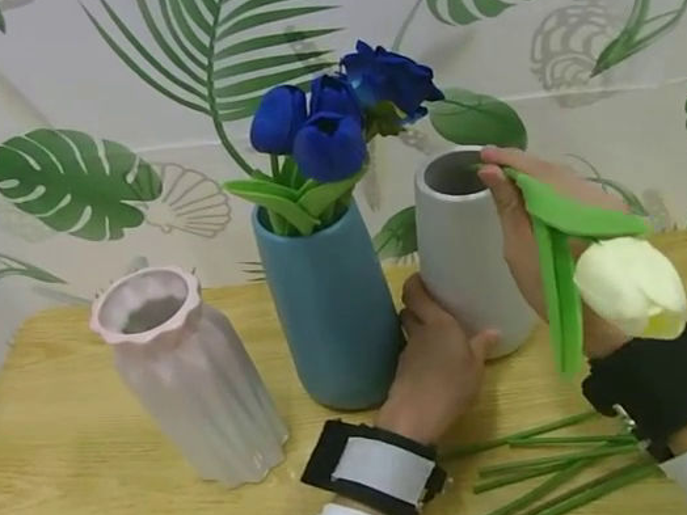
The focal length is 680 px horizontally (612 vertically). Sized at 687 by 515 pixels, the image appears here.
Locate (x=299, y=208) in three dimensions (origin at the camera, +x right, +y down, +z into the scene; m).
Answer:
(-0.024, -0.031, 0.386)

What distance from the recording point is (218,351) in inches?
17.59

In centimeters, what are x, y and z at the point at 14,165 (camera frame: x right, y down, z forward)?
(-28.1, -8.8, 58.8)

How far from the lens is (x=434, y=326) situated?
51.0cm

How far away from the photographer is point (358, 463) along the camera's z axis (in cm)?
44.5

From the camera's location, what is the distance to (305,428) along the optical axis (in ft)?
1.887

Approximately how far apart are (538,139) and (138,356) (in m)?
0.368

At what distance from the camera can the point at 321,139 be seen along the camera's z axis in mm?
297

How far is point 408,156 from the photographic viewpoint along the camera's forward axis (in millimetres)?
588

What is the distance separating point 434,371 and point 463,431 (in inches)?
4.04

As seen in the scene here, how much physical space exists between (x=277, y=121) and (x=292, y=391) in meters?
0.327

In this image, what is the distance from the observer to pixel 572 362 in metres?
0.290

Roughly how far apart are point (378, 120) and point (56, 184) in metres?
0.324

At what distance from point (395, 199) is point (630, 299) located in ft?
1.334

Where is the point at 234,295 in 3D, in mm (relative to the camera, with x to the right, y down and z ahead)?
(-115, 44, 721)

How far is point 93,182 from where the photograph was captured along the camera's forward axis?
0.603m

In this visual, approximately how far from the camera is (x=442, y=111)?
0.547m

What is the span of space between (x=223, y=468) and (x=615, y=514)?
0.284 metres
